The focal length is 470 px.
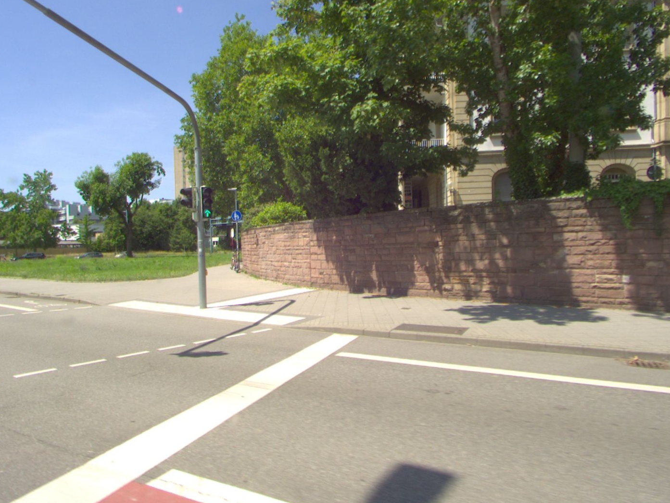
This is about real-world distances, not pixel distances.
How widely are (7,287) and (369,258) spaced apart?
15.8 m

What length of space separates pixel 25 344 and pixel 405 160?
9942 millimetres

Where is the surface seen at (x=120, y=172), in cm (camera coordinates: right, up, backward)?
(-2240, 790, -4795)

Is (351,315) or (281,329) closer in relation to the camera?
(281,329)

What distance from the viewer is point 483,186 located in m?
27.9

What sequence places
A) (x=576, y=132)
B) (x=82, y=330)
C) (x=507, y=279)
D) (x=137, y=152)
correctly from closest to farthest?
(x=82, y=330), (x=576, y=132), (x=507, y=279), (x=137, y=152)

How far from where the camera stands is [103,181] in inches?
1891

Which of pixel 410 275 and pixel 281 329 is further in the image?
pixel 410 275

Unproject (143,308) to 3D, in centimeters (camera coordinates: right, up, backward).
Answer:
(-541, -153, -1295)

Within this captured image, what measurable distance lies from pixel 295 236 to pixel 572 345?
11.6 metres

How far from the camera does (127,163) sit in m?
47.4

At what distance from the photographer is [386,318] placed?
995 centimetres

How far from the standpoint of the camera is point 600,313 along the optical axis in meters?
10.0

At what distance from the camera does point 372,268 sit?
14297mm

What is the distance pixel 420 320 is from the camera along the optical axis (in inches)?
379

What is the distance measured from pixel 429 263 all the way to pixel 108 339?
8188 millimetres

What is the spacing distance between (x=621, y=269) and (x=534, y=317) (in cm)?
222

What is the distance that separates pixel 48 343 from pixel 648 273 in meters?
11.4

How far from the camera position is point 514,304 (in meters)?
11.4

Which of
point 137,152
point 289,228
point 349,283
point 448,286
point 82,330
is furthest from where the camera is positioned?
point 137,152

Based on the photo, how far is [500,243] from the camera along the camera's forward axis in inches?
457

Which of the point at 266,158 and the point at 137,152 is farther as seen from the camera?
the point at 137,152

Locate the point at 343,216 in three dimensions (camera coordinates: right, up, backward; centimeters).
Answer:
(26, 106, -1517)
